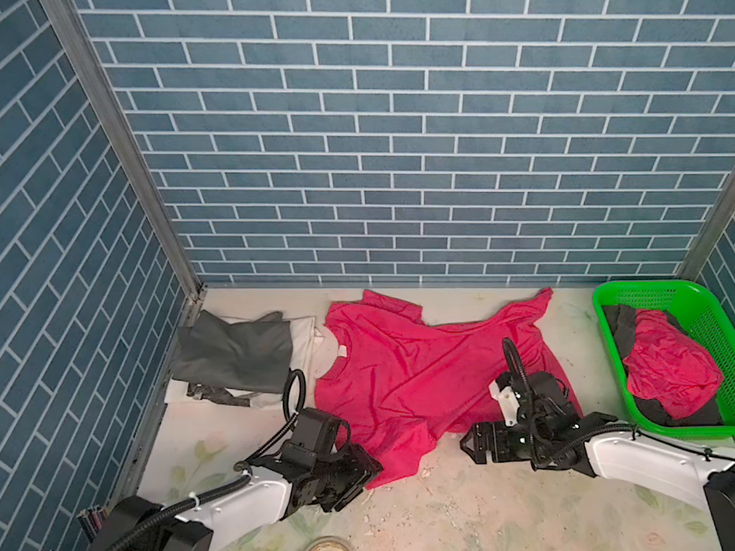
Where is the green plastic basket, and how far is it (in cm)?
(667, 343), 101.9 cm
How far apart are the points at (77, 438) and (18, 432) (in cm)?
13.3
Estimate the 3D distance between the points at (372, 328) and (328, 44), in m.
0.55
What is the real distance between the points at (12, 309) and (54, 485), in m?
0.28
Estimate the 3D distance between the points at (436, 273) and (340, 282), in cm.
23.8
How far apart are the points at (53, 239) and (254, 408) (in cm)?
43.6
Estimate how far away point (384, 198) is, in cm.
108.4
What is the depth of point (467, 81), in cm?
89.6
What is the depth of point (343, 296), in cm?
123.1
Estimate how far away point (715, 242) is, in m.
1.15
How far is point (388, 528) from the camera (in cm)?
87.4
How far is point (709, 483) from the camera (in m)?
0.49
